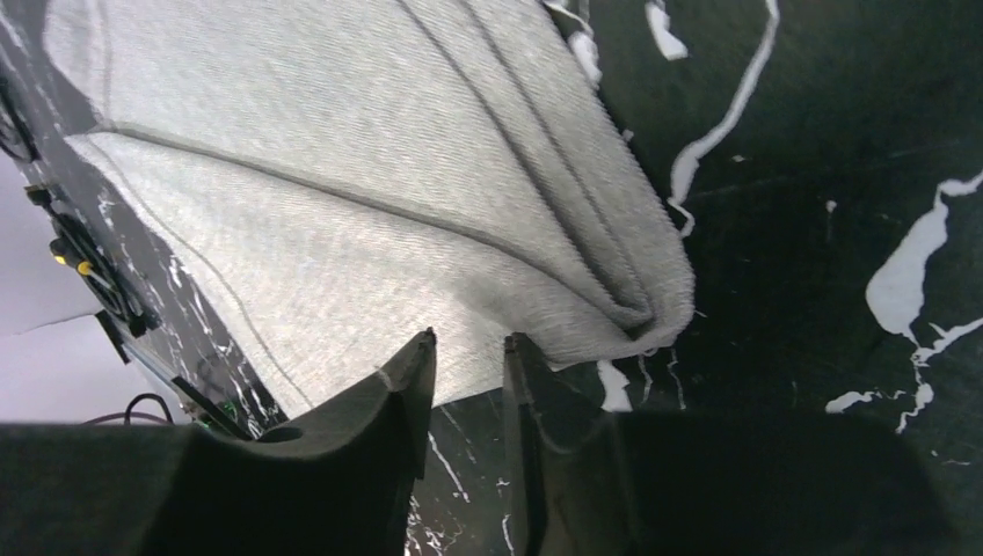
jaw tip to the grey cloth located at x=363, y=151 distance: 7.2 centimetres
